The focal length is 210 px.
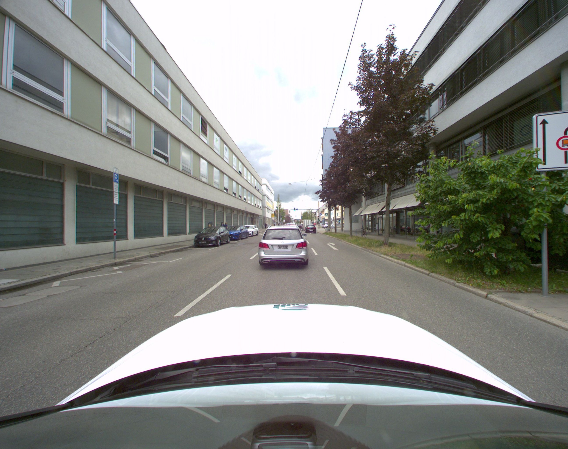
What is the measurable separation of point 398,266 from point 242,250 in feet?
26.8

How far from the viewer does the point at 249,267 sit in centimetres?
759

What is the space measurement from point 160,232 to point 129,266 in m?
8.18

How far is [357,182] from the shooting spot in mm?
18858

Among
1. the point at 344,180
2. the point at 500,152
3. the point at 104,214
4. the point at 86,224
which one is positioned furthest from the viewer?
the point at 344,180

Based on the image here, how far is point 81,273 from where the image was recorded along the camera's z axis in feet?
23.9

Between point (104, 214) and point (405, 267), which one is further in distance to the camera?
point (104, 214)

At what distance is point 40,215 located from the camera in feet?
27.2

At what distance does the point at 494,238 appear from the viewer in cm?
532

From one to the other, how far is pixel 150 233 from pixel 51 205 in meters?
5.97

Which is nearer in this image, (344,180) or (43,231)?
(43,231)

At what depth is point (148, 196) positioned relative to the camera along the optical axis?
1439 cm

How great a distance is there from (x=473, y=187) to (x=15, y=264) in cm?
1465

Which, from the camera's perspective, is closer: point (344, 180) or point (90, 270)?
point (90, 270)

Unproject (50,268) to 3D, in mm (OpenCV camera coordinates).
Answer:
(-8238, 1547, 7367)

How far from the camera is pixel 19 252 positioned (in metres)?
7.58

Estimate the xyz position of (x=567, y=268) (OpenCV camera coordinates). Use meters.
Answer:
(7.04, 1.11, 5.35)

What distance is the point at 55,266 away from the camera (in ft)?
25.4

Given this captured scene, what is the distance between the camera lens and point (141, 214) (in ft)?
45.0

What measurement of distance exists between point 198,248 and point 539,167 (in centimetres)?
1560

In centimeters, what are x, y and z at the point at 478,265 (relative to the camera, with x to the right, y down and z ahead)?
(510, 111, 570)

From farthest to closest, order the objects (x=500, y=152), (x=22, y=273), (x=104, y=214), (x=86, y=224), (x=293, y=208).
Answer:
(x=293, y=208) → (x=104, y=214) → (x=86, y=224) → (x=22, y=273) → (x=500, y=152)

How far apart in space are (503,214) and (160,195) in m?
18.3
